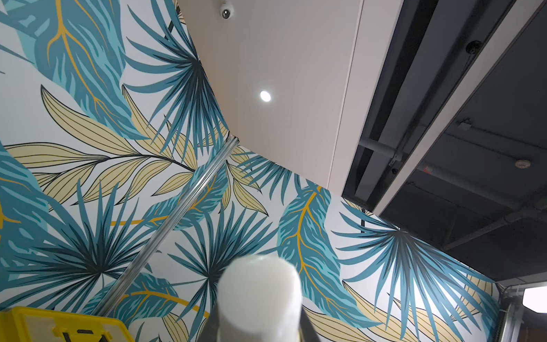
quick check: the spot at pixel [531, 133] or the spot at pixel [8, 340] closer to cam? Use a full sentence. Between the spot at pixel [531, 133] and the spot at pixel [8, 340], the one that comes first in depth is the spot at pixel [8, 340].
How far away from the viewer does the spot at pixel [58, 134] sit (cm)? Use a full sentence. The camera sees the spot at pixel [58, 134] at a depth of 47.7 cm.
Looking at this photo, what's the depth of the spot at pixel [162, 220] (cm)? Use a full sentence. The camera is separated from the spot at pixel [162, 220] by 86.8 cm.
closer one? the spot at pixel [131, 239] / the spot at pixel [209, 179]
Use a full sentence. Weighing the spot at pixel [131, 239] against the spot at pixel [209, 179] for camera distance, the nearer is the spot at pixel [131, 239].
Estimate how far from the lens the spot at pixel [2, 152] is. Answer in cm. Use a full sentence. The spot at pixel [2, 152] is at a depth of 40.8 cm.
Calculate the distance from the spot at pixel [162, 220] to the spot at pixel [131, 239]. Answer in cm. Use a full sentence. distance from the spot at pixel [162, 220] to the spot at pixel [131, 239] is roughly 12.8 cm
